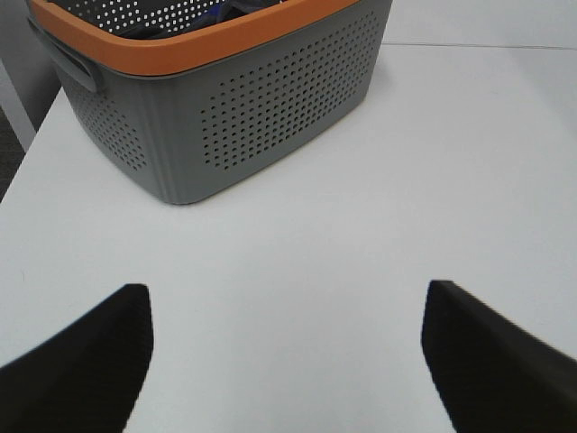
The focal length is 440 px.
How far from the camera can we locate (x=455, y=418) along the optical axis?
10.4cm

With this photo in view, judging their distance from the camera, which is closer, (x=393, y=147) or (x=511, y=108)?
(x=393, y=147)

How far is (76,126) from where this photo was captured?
0.55 meters

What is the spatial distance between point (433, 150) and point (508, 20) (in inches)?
16.04

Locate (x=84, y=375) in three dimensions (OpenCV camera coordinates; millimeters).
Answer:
(-38, 33, 83)

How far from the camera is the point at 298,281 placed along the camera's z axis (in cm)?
41.4

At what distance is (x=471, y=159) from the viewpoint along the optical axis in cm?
54.1

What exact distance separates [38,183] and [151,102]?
212 millimetres

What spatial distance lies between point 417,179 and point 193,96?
27.9cm

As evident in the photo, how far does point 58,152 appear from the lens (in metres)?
0.52

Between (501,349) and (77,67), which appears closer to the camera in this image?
(501,349)

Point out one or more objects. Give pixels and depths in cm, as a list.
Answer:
- basket [271,108]: 44.3 cm

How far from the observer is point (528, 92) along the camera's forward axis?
2.109ft

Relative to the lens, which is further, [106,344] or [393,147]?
[393,147]

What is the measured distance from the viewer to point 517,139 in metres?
0.57

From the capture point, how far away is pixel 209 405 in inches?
13.32

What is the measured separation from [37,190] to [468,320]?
1.594 ft

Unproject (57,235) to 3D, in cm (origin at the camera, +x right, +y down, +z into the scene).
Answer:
(-22.4, 3.8, 43.8)
